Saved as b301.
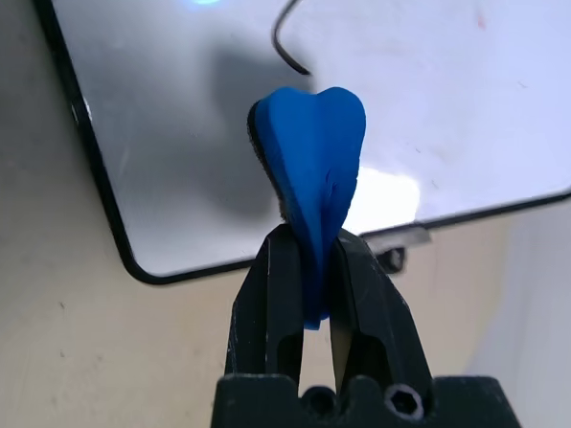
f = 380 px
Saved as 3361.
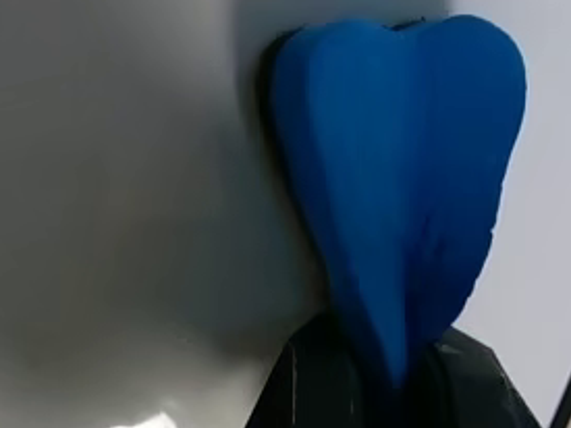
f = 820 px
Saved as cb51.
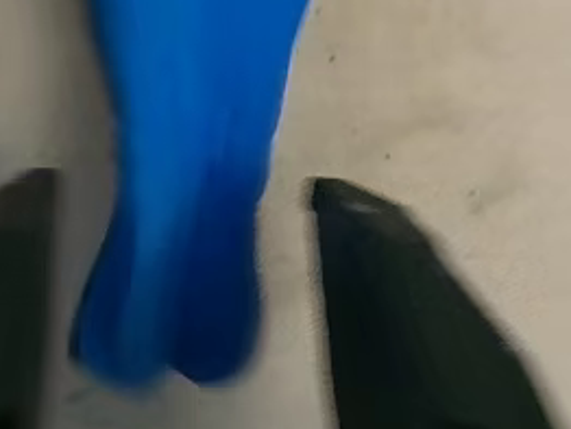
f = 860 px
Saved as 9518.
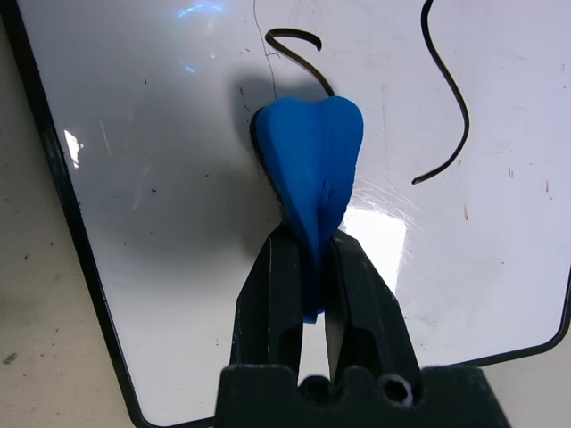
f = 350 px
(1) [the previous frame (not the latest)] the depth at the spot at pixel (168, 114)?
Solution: approximately 12.2 centimetres
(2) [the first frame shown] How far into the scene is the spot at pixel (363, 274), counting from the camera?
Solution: approximately 9.2 centimetres
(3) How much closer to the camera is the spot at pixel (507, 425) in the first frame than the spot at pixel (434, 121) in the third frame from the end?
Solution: 4.9 centimetres
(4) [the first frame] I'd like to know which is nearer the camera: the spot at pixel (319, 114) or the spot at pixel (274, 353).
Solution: the spot at pixel (274, 353)
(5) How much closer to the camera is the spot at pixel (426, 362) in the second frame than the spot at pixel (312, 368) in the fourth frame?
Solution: 5.1 centimetres
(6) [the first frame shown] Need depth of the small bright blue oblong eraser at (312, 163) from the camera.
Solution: approximately 10.5 centimetres
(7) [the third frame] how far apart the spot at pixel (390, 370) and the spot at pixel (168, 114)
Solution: approximately 4.9 centimetres
